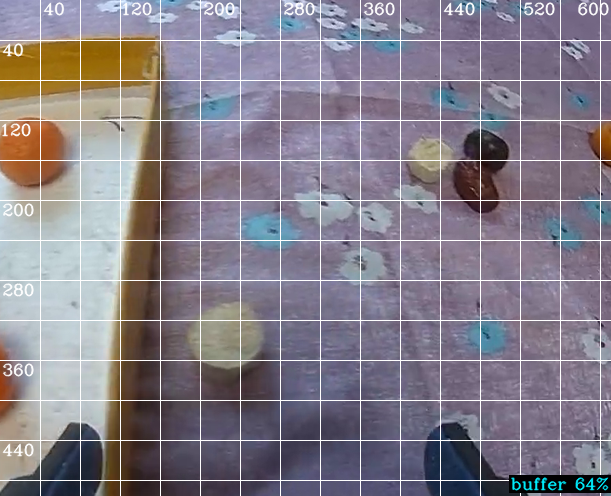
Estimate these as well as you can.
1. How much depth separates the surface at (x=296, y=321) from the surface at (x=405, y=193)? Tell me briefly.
Close to 1.8 inches.
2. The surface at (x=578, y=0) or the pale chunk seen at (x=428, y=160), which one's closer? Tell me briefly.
Going with the pale chunk seen at (x=428, y=160).
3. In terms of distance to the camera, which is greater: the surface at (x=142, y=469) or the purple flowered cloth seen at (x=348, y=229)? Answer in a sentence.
I'd go with the purple flowered cloth seen at (x=348, y=229).
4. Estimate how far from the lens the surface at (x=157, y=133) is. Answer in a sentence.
It's 8.4 inches away.
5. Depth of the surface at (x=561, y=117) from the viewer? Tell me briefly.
Depth: 12.2 inches.
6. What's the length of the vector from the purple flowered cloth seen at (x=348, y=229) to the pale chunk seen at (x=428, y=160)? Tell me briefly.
Looks like 2.3 inches.
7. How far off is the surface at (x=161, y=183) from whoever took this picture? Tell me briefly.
Approximately 8.6 inches.
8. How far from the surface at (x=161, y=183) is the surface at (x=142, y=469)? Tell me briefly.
About 5.1 inches.
